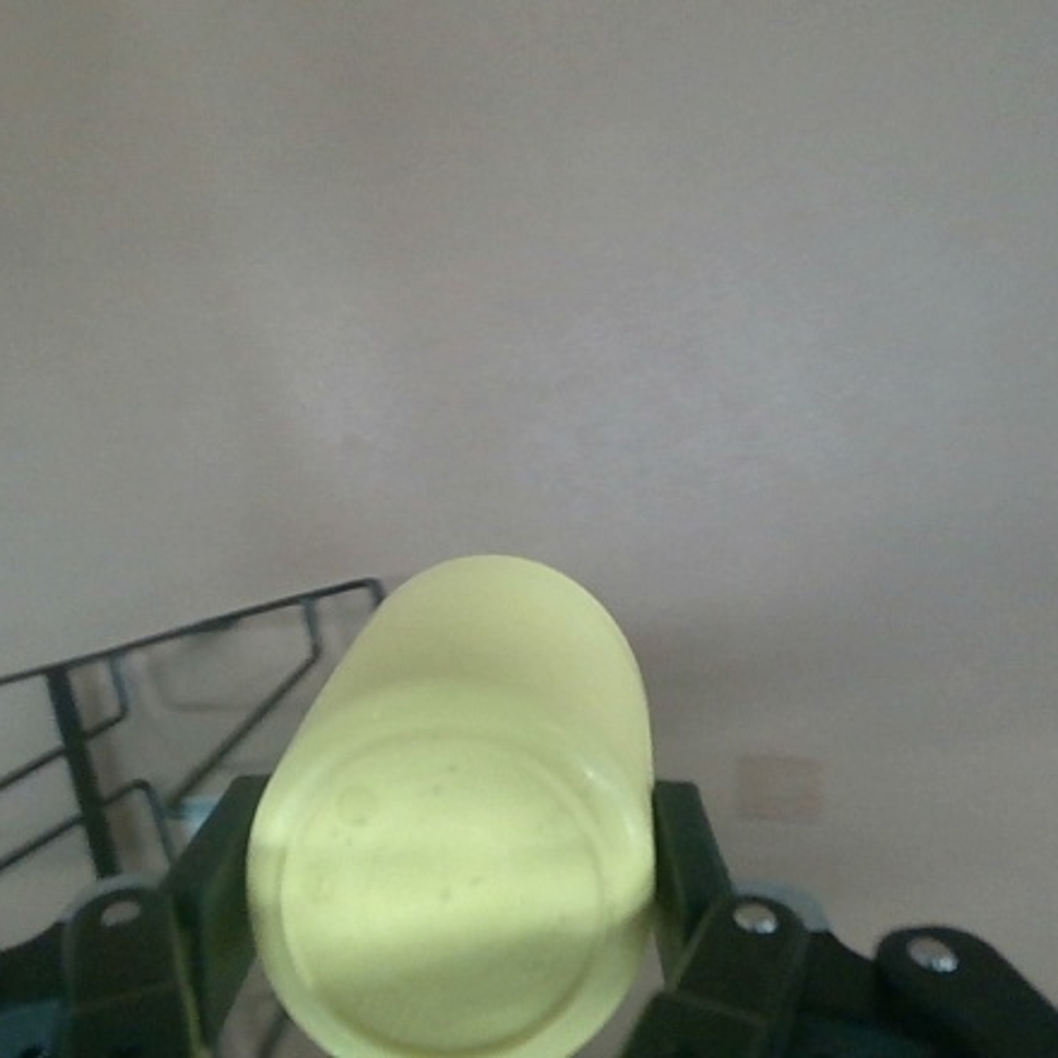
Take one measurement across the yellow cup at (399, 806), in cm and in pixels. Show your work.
Real span ≈ 5.6 cm
Edges: (260, 806), (648, 806)
Span in the image = 648 - 260 = 388 px
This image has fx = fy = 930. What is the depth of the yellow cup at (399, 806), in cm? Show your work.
Depth = focal length × real span / span in the image = 930 × 5.6 / 388 = 13.4 cm
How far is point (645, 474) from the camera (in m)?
0.344
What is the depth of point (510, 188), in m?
0.353
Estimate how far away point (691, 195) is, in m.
0.347
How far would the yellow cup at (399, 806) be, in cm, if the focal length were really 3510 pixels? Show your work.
Depth = focal length × real span / span in the image = 3510 × 5.6 / 388 = 50.7 cm
